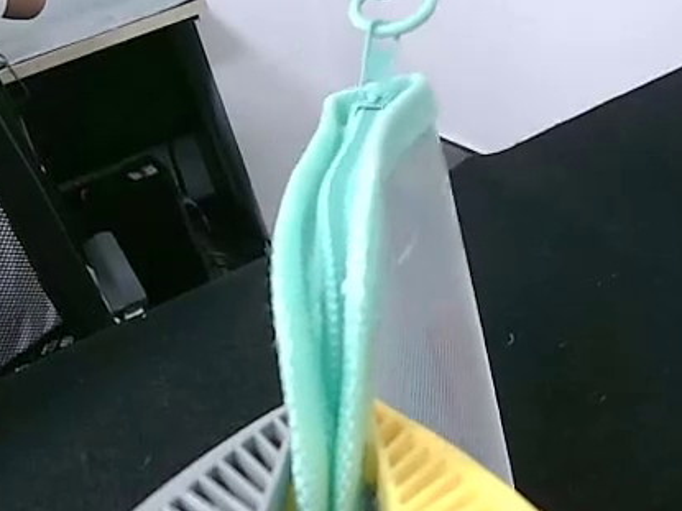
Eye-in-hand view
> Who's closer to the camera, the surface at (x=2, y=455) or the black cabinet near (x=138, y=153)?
The surface at (x=2, y=455)
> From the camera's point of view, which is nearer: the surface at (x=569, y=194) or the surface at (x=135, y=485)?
The surface at (x=135, y=485)
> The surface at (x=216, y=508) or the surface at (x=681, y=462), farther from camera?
The surface at (x=681, y=462)
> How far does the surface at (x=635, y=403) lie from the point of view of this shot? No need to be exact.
~36 centimeters
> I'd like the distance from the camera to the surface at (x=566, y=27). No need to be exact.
~111 centimeters
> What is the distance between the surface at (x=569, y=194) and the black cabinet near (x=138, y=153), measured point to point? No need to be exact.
~138 centimeters
